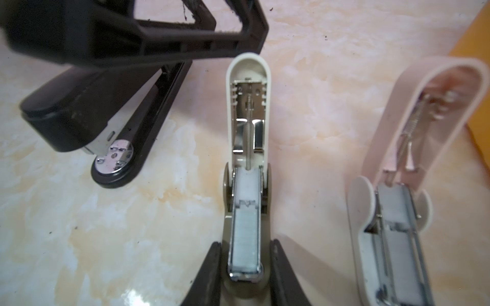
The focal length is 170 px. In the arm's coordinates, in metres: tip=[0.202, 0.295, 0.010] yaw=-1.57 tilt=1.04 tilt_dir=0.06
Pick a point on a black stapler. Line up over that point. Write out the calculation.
Black stapler: pixel (106, 126)
Where the gripper would land: (241, 250)
Offset right in the image: about -0.085 m
Offset up in the image: about 0.067 m
Image right, in the arm's axes = (cos(yaw), sin(yaw)) = (cos(-1.57), sin(-1.57)) = (0.001, -1.000)
Image up, in the arm's axes = (-sin(yaw), cos(yaw)) = (1.000, 0.001)
Move = offset right * image right + offset up * image up = -0.085 * (0.001, -1.000) + 0.067 * (1.000, 0.001) = (0.067, 0.085) m
Target = tip + move = (0.202, 0.295) + (0.067, 0.085) = (0.269, 0.380) m
Distance to move = sqrt(0.067^2 + 0.085^2) = 0.108 m
Lined up before the move (within 0.02 m)? 0.108 >= 0.02, so no
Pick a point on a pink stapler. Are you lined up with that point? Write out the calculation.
Pink stapler: pixel (392, 212)
Where the gripper would land: (241, 250)
Offset right in the image: about 0.078 m
Offset up in the image: about 0.014 m
Image right, in the arm's axes = (cos(yaw), sin(yaw)) = (cos(-1.57), sin(-1.57)) = (0.001, -1.000)
Image up, in the arm's axes = (-sin(yaw), cos(yaw)) = (1.000, 0.001)
Move = offset right * image right + offset up * image up = 0.078 * (0.001, -1.000) + 0.014 * (1.000, 0.001) = (0.014, -0.078) m
Target = tip + move = (0.202, 0.295) + (0.014, -0.078) = (0.216, 0.217) m
Distance to move = sqrt(0.014^2 + (-0.078)^2) = 0.079 m
Lined up (within 0.02 m)? 0.079 >= 0.02, so no
